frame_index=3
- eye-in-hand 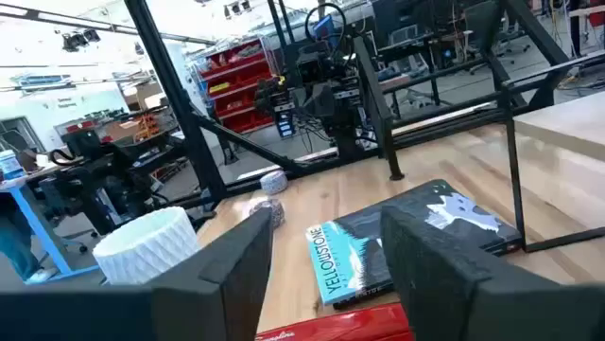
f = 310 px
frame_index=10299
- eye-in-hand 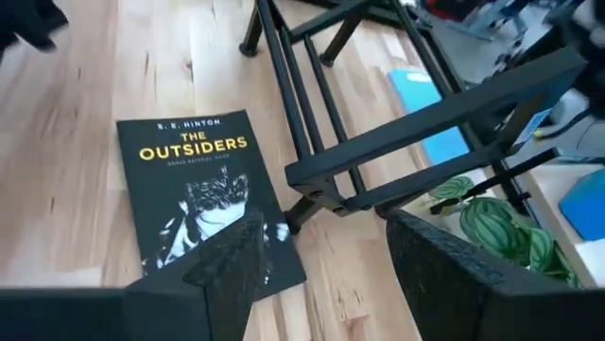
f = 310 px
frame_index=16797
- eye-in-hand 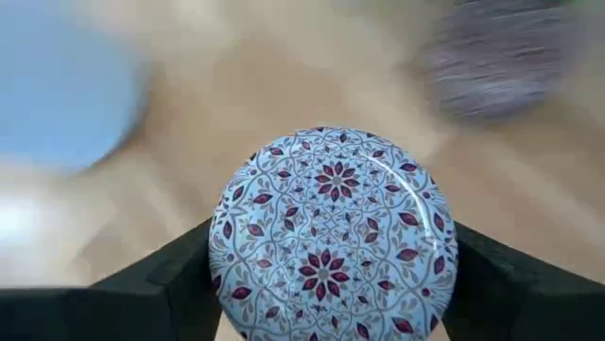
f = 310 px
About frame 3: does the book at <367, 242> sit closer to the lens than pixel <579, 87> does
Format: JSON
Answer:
{"answer": true}
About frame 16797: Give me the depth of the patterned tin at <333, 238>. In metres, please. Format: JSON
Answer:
{"answer_m": 0.07}
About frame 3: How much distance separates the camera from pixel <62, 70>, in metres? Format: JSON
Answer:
{"answer_m": 4.26}
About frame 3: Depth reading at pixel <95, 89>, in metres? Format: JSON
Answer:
{"answer_m": 4.53}
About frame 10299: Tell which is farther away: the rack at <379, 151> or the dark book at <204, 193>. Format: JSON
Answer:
{"answer": "dark book"}
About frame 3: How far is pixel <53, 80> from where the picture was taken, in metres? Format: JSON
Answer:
{"answer_m": 4.21}
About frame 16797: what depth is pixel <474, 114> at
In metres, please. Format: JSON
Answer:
{"answer_m": 0.17}
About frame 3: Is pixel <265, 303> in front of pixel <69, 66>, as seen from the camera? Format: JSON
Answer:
{"answer": true}
